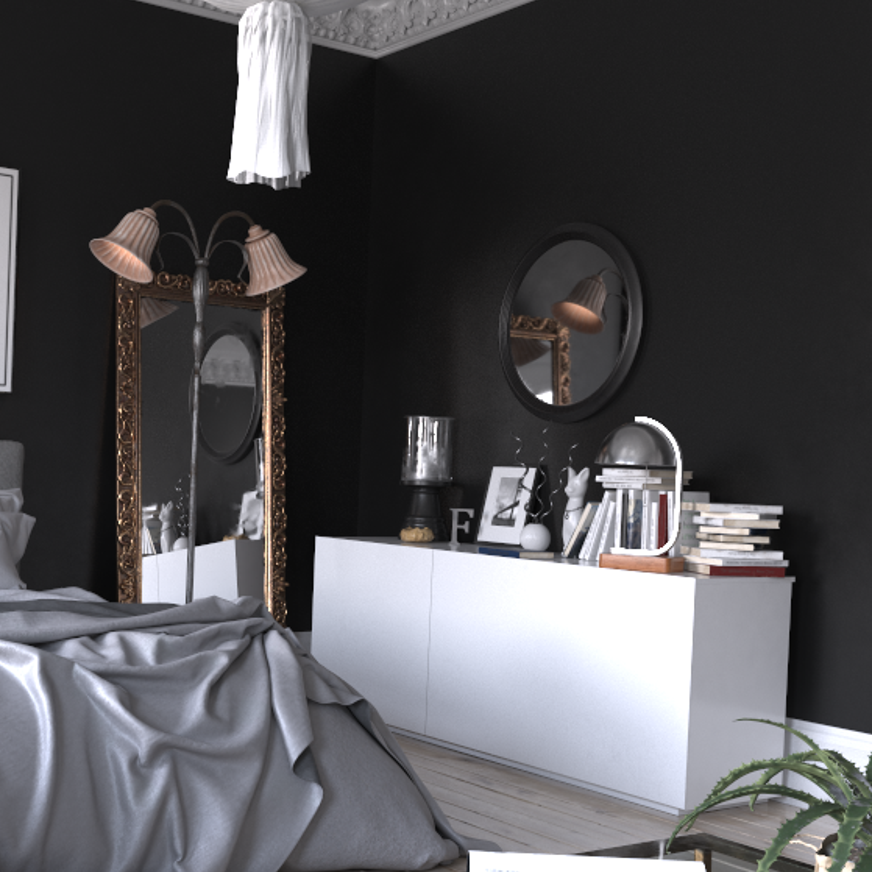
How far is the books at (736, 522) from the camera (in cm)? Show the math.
Opposite edges: (694, 521), (779, 525)
Actual span: about 33.0 cm
Span in the image = sqrt((779 - 694)^2 + (525 - 521)^2) = 85 px
Focal length: about 1380 px
Distance = focal length * actual span / span in the image = 1380 * 33.0 / 85 = 535.8 cm
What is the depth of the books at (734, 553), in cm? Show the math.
Opposite edges: (687, 551), (783, 557)
Actual span: about 37.0 cm
Span in the image = sqrt((783 - 687)^2 + (557 - 551)^2) = 96 px
Distance = focal length * actual span / span in the image = 1380 * 37.0 / 96 = 531.9 cm
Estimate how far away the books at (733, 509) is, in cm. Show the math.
Opposite edges: (684, 507), (782, 509)
Actual span: about 37.8 cm
Span in the image = sqrt((782 - 684)^2 + (509 - 507)^2) = 98 px
Distance = focal length * actual span / span in the image = 1380 * 37.8 / 98 = 532.3 cm
